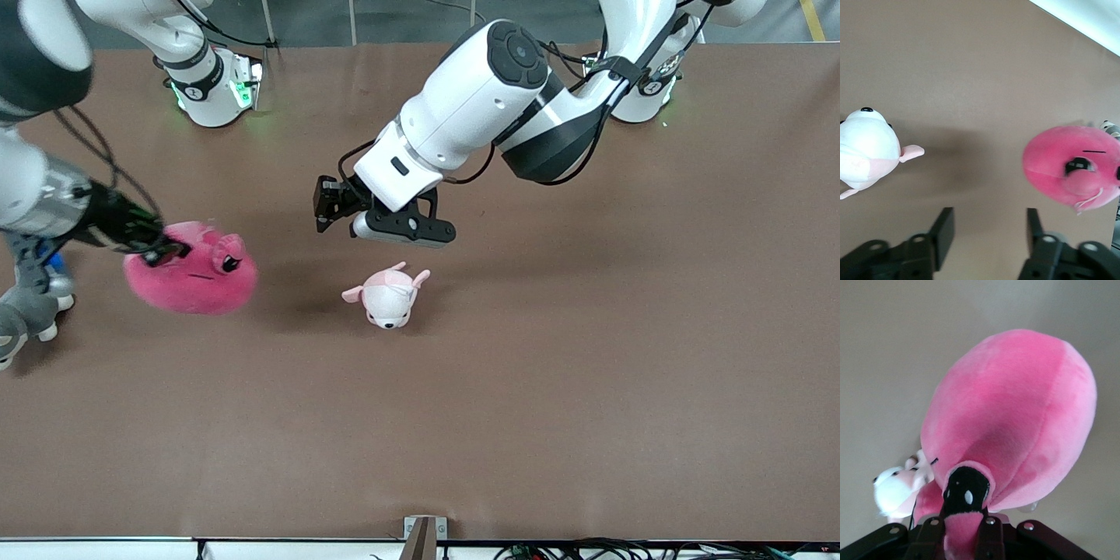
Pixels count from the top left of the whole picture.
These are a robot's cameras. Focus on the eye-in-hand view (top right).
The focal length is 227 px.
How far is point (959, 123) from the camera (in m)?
0.568
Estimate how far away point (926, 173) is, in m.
0.533
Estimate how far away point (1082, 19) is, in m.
0.796
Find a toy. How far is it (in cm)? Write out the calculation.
Pixel: (1077, 169)
Opposite edges: (1079, 126), (1099, 206)
Size in the image = sqrt((1099 - 1079)^2 + (206 - 126)^2) = 82 px
True size ≈ 13.2 cm
Distance = focal length * true size / size in the image = 227 * 13.2 / 82 = 36.5 cm
